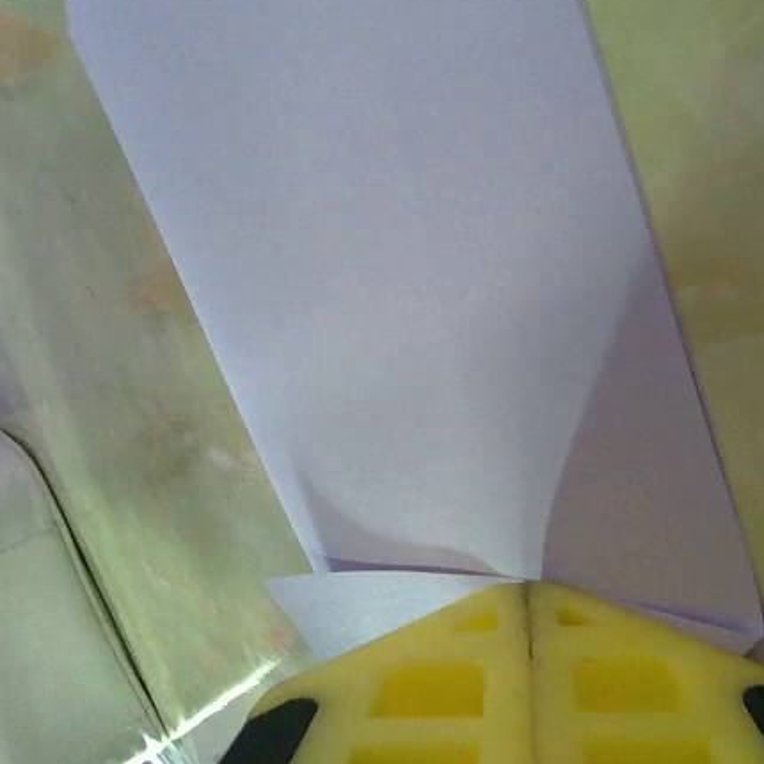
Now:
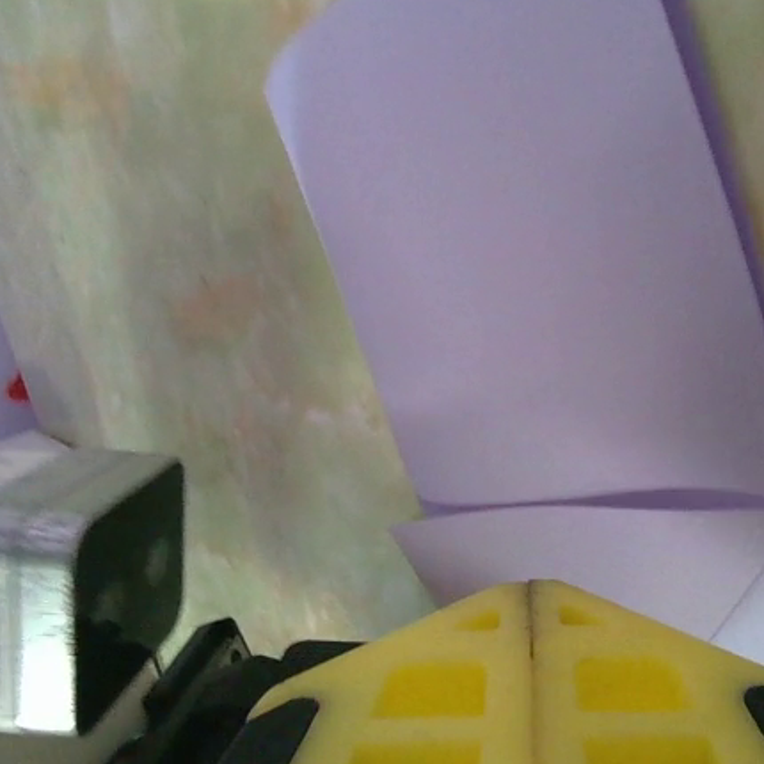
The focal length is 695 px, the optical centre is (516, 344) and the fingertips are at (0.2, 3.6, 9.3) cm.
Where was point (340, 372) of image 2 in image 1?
[231, 413]
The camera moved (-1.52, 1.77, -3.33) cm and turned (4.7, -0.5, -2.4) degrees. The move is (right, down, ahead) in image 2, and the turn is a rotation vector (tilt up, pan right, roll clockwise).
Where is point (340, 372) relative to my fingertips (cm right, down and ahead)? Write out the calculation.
Match in image 1: (231, 413)
Lens distortion: small
With the camera's turn undone = (231, 413) rotated by (-4.7, 0.5, 2.4) degrees = (231, 459)
Disparity in x = 231 − 340 = -109 px
Pixels from centre = 231 − 516 = -285 px
Depth = (focal length × move right − pixels from centre × move ahead) ÷ disparity = (695 × (-1.52) − (-285) × (-3.33)) ÷ (-109) = (-1056.4 − 949.05) ÷ (-109) = -2005.45 ÷ (-109) = 18.4 cm
Right of the camera = (x − centre x) × depth ÷ focal length = (340 − 516) × 18.4 ÷ 695 = -4.7 cm
Down from the camera = (y − centre y) × depth ÷ focal length = (372 − 344) × 18.4 ÷ 695 = 0.7 cm
Offset = (right, down, depth) − fingertips = (-4.7, 0.7, 18.4) − (0.2, 3.6, 9.3) = (-4.9, -2.9, 9.1) cm
Would the fingertips close on that exact spot? no
